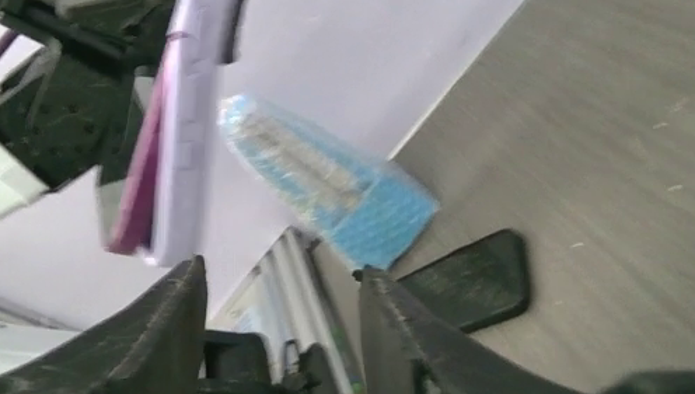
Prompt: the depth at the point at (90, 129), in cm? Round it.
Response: 31 cm

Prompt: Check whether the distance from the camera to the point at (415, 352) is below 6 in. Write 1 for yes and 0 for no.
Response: 1

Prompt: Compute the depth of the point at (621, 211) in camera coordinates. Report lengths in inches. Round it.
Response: 17 in

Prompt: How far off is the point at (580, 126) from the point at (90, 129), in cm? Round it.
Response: 38 cm

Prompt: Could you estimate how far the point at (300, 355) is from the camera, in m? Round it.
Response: 0.63 m

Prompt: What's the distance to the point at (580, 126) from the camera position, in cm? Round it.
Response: 51 cm

